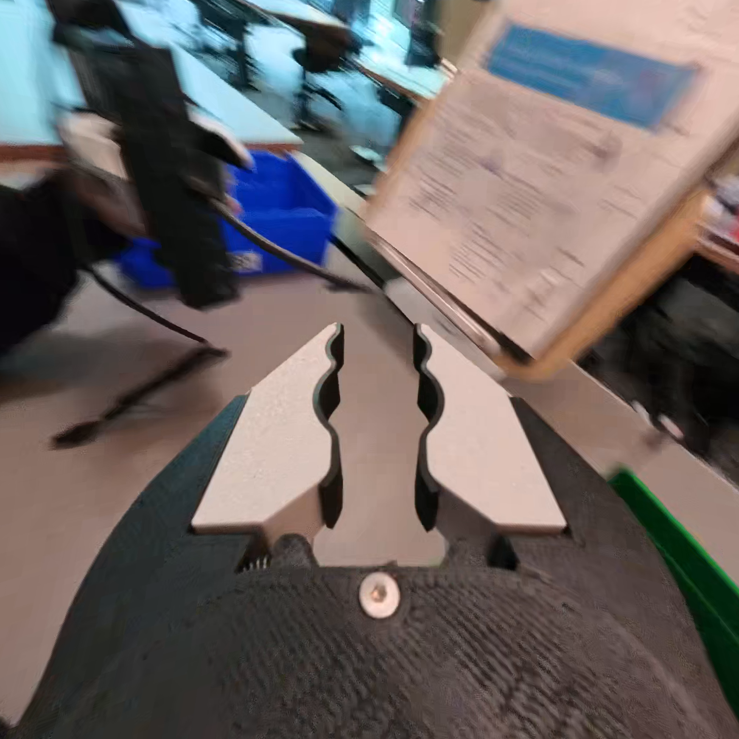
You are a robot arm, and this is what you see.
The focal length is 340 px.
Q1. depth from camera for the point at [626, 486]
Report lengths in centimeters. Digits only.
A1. 30.0

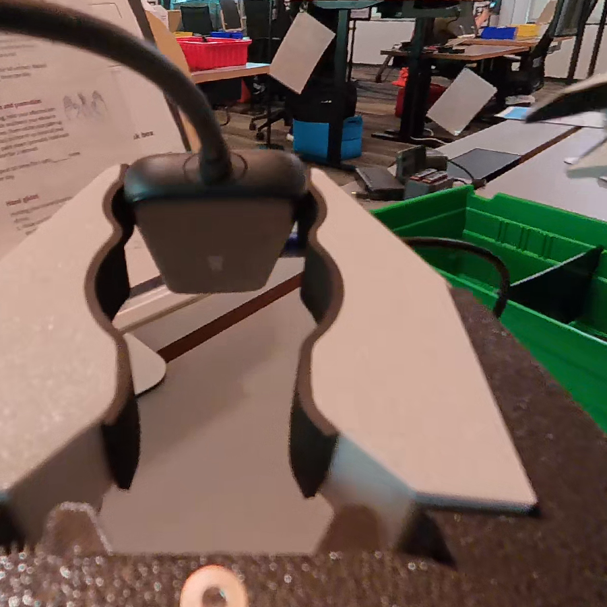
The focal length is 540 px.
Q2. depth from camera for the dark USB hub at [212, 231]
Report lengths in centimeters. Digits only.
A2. 12.1

